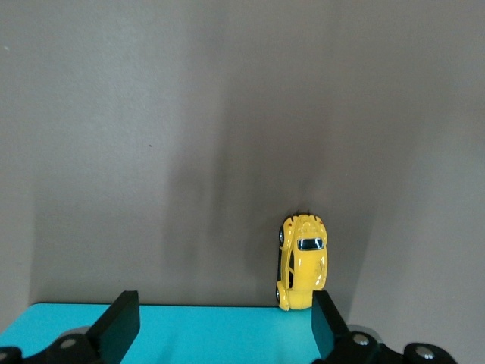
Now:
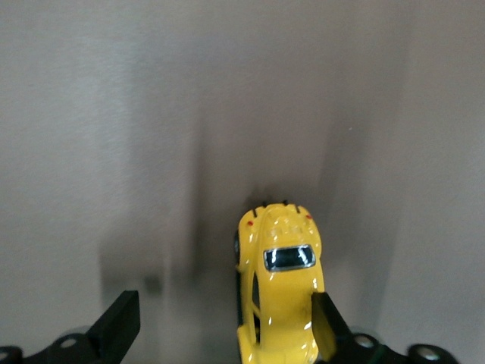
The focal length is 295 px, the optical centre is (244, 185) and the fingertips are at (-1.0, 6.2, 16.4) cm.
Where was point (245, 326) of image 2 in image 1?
[283, 279]
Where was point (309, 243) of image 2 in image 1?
[321, 237]
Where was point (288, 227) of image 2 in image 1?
[310, 227]
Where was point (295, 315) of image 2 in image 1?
[311, 273]
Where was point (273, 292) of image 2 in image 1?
[301, 261]
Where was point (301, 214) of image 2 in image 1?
[317, 221]
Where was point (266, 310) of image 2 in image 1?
[297, 270]
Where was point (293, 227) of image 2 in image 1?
[313, 228]
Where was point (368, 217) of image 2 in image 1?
[353, 224]
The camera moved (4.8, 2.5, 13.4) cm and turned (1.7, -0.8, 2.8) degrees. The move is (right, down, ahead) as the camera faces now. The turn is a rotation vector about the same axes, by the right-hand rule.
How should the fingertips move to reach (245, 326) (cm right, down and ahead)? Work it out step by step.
Match in image 1: (283, 279)
Lens distortion: small
With the camera's turn undone = (283, 279) rotated by (-1.7, 0.8, -2.8) degrees = (292, 287)
Disparity in x = 292 - 245 = 47 px
Pixels from centre = 292 - 244 = 48 px
Depth = (focal length * move right - pixels from centre * move ahead) / disparity = (295 * 4.8 - 48 * 13.4) / 47 = (1416 - 643.2) / 47 = 772.8 / 47 = 16.4 cm
Right of the camera = (x - centre x) * depth / focal length = (245 - 244) * 16.4 / 295 = 0.1 cm
Down from the camera = (y - centre y) * depth / focal length = (326 - 185) * 16.4 / 295 = 7.8 cm
Offset = (right, down, depth) - fingertips = (0.1, 7.8, 16.4) - (-1.0, 6.2, 16.4) = (1.1, 1.6, 0.0) cm
Between the fingers? maybe
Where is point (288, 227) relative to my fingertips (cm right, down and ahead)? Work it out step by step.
Match in image 1: (310, 227)
Lens distortion: small
With the camera's turn undone = (310, 227) rotated by (-1.7, 0.8, -2.8) degrees = (317, 233)
Disparity in x = 317 - 288 = 29 px
Pixels from centre = 317 - 244 = 73 px
Depth = (focal length * move right - pixels from centre * move ahead) / disparity = (295 * 4.8 - 73 * 13.4) / 29 = (1416 - 978.2) / 29 = 437.8 / 29 = 15.1 cm
Right of the camera = (x - centre x) * depth / focal length = (288 - 244) * 15.1 / 295 = 2.3 cm
Down from the camera = (y - centre y) * depth / focal length = (227 - 185) * 15.1 / 295 = 2.1 cm
Offset = (right, down, depth) - fingertips = (2.3, 2.1, 15.1) - (-1.0, 6.2, 16.4) = (3.3, -4.1, -1.3) cm
Between the fingers? no
